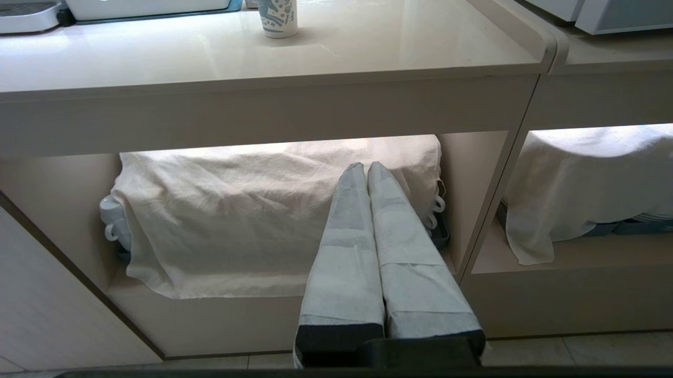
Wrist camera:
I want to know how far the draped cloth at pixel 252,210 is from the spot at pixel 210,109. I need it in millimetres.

roughly 332 millimetres

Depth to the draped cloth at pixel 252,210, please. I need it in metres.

It's 0.748 metres away.

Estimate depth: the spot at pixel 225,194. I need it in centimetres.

74.5 centimetres, roughly.

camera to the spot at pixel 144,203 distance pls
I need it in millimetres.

It's 736 millimetres away.

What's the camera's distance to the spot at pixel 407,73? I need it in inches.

I'd say 16.9 inches.

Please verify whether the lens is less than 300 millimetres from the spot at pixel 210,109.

No.

